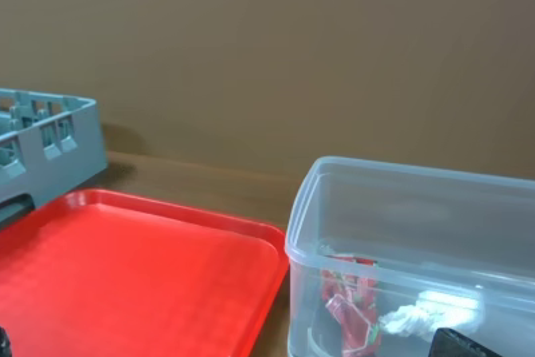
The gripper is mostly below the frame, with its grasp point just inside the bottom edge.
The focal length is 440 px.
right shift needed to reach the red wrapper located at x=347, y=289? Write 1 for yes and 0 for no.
1

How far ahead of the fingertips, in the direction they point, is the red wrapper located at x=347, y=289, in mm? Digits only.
152

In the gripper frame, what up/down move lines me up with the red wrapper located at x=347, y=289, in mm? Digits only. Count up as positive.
-101

